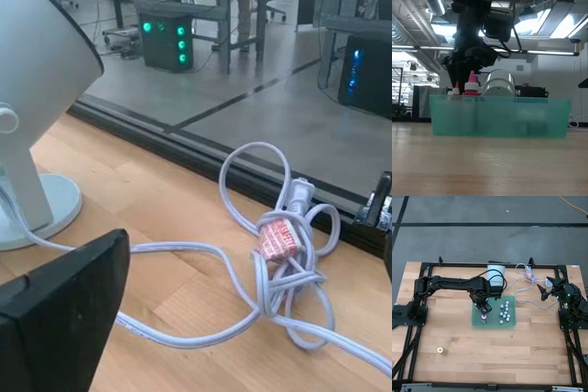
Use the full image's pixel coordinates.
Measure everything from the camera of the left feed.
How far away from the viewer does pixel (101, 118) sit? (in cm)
48.5 centimeters
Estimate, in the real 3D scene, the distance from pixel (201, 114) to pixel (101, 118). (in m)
2.262 meters
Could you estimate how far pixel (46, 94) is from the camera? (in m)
0.276 meters
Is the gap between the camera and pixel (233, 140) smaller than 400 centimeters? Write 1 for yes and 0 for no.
1
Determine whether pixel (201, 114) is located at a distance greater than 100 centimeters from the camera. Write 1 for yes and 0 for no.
1
